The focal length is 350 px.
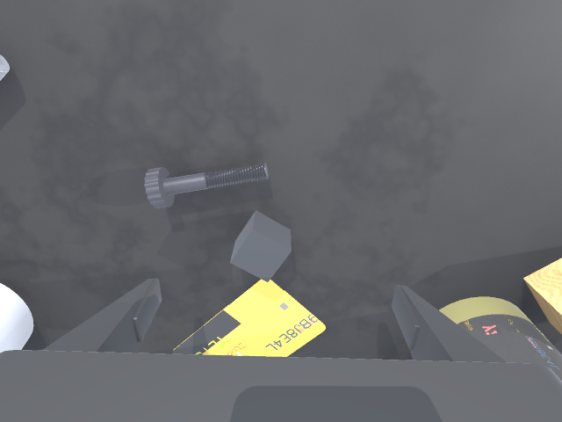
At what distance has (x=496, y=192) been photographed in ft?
0.584

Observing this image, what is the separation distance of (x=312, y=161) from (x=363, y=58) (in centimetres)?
5.0

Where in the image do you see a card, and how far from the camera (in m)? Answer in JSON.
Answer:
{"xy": [255, 325], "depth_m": 0.215}

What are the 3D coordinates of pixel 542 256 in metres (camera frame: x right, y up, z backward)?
(0.144, -0.025, -0.194)

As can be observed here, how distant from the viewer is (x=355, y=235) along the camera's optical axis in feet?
0.619

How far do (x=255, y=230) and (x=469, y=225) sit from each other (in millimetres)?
114

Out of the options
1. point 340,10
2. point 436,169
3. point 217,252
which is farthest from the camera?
point 217,252

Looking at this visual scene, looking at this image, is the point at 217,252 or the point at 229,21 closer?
the point at 229,21

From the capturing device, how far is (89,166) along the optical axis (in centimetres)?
17.3

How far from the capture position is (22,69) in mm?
155

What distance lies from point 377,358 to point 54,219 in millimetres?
207

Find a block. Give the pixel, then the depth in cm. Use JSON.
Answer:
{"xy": [262, 246], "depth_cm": 16.7}

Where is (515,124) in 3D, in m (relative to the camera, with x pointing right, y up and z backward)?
(0.109, 0.040, -0.164)

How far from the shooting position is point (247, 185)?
0.581 ft

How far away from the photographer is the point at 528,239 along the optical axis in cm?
18.9

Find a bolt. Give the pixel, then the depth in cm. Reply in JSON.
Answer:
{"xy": [167, 186], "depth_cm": 16.3}

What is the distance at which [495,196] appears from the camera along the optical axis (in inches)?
7.04

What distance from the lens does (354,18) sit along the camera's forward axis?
146 mm

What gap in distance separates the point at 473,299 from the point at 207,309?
157mm

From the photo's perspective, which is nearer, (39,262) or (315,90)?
(315,90)
